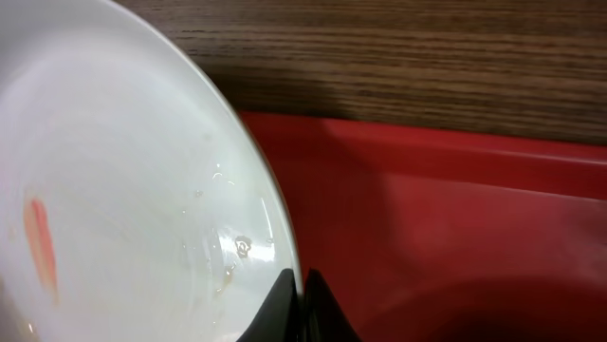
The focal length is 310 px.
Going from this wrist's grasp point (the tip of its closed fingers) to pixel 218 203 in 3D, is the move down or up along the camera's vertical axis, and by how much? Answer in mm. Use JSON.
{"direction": "up", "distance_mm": 24}

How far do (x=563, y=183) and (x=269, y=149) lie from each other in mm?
96

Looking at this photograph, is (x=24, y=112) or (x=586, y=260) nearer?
(x=586, y=260)

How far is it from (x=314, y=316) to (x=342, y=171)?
59 mm

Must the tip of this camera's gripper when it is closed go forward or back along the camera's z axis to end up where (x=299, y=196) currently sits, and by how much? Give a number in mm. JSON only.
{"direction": "forward", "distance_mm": 23}

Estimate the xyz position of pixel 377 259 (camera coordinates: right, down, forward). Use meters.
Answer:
(0.028, 0.033, 0.112)

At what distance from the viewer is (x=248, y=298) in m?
0.10

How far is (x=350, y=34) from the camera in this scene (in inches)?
4.40

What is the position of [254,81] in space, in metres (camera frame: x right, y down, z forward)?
(-0.018, -0.035, 0.121)

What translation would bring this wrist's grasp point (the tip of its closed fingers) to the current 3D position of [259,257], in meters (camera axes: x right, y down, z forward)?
(-0.013, -0.007, 0.003)

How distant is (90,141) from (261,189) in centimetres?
7.0

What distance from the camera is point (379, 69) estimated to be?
11.0 centimetres

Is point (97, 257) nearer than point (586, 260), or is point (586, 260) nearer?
point (586, 260)

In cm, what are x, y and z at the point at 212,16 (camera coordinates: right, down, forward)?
(-3.6, -6.2, 12.4)

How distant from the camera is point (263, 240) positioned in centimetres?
9.7

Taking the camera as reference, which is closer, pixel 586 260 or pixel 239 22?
pixel 586 260

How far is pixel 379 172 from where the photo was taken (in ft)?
0.36

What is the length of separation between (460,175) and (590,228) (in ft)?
0.14

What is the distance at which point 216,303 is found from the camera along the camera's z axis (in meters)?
0.10

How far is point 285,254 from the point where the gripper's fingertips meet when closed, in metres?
0.01

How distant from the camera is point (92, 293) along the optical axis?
12.0 cm

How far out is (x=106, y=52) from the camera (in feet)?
0.34

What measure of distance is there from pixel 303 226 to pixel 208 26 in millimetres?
89

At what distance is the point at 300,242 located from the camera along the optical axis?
11.8 cm
